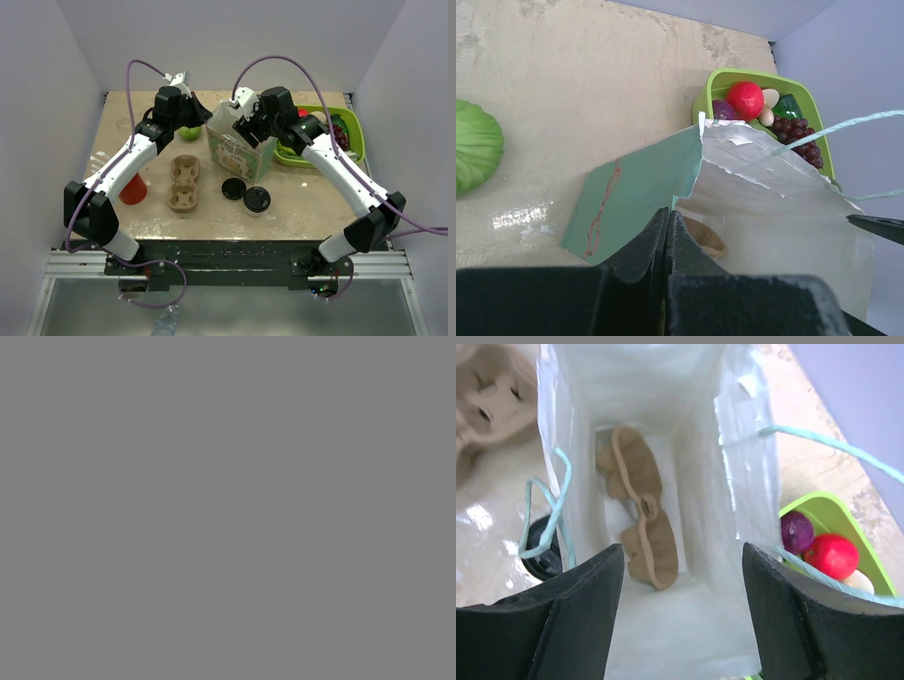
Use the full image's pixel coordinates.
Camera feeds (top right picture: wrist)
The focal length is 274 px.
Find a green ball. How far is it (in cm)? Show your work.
Location: (476, 143)
Edge pixels: (480, 106), (480, 185)
Span in pixels = 185 - 106 = 79 px
Physical span ≈ 7.9 cm
Depth = focal length × physical span / span in pixels = 274 × 7.9 / 79 = 27.4 cm
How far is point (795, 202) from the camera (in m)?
0.285
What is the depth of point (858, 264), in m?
0.257
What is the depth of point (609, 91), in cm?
43.2
